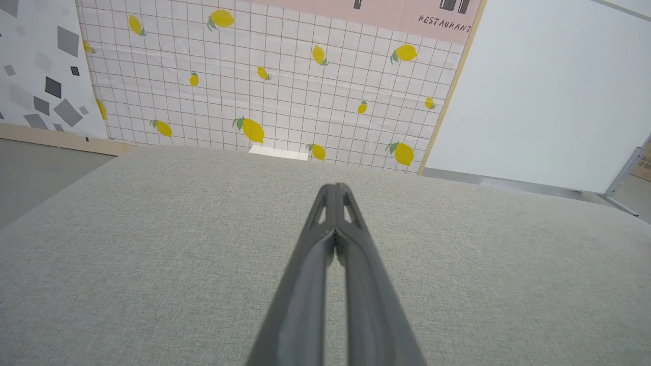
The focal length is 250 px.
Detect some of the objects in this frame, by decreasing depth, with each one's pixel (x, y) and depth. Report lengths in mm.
- white board: [556, 93]; 994 mm
- lemon print backdrop: [352, 90]; 869 mm

